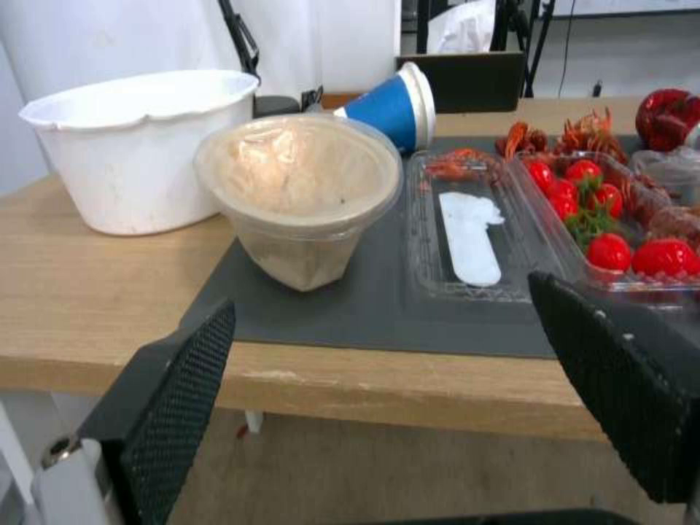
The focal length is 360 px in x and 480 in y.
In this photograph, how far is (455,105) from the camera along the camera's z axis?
664mm

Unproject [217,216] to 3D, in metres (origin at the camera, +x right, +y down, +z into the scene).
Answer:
(-0.144, -0.040, 0.390)

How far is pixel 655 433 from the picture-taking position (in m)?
0.069

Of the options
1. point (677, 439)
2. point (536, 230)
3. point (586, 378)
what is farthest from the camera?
point (536, 230)

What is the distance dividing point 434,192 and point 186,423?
1.030 feet

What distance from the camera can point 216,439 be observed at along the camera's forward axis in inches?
44.62

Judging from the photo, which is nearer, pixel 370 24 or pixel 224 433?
pixel 370 24

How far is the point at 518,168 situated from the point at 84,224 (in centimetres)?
47.1

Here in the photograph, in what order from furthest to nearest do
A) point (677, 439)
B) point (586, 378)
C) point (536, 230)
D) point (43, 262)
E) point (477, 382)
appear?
point (43, 262)
point (536, 230)
point (477, 382)
point (586, 378)
point (677, 439)

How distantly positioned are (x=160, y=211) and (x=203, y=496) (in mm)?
878

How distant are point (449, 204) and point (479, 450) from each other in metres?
0.898

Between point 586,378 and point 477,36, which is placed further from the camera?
point 477,36

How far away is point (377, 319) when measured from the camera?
25.3 cm

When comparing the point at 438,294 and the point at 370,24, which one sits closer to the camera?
the point at 438,294

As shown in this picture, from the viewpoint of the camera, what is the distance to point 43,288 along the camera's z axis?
0.314 m

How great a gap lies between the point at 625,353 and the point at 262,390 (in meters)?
0.196

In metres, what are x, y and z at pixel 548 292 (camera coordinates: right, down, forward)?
(0.058, 0.006, 0.104)

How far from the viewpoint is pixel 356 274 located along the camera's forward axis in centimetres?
29.3

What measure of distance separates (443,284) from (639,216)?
0.198 m

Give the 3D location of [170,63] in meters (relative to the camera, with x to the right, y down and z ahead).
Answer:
(-0.403, -0.342, 0.800)

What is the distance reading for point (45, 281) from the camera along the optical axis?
32.1cm

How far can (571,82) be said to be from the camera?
100.53 inches

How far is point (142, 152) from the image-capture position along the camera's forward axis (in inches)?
12.60
